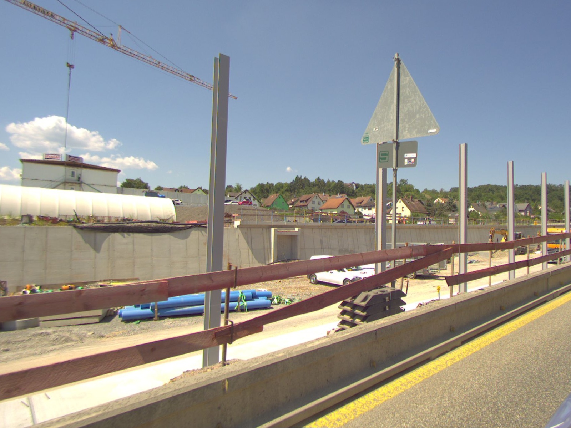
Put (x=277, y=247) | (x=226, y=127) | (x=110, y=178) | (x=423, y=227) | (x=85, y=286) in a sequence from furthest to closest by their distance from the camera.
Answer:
(x=110, y=178) → (x=423, y=227) → (x=277, y=247) → (x=85, y=286) → (x=226, y=127)

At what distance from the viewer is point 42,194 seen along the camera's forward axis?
49.9 metres

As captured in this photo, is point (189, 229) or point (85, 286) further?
point (189, 229)

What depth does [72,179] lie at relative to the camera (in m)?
67.2

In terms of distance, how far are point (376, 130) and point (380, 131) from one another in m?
0.08

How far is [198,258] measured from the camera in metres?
28.7

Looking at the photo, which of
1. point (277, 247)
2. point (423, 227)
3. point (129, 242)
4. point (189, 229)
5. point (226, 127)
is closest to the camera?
point (226, 127)

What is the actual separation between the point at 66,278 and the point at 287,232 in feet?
58.2

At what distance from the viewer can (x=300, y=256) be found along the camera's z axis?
114 feet

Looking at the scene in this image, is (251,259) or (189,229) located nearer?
(189,229)

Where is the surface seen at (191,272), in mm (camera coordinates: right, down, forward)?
(-7296, 4388, 28111)

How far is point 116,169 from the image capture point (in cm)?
7083

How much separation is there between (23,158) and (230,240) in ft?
174

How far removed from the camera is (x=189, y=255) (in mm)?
28312

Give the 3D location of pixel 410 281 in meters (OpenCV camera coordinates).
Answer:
(8.58, 4.45, 23.98)

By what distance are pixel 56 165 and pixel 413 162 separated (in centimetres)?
7539

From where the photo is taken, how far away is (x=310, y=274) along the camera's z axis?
2395 centimetres

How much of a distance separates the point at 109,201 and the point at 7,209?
466 inches

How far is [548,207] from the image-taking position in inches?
743

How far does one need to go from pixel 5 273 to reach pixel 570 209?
34.8 metres

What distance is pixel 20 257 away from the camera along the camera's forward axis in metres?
22.0

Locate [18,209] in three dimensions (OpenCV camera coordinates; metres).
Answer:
(-34.18, -0.54, 47.31)

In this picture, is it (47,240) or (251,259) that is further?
(251,259)
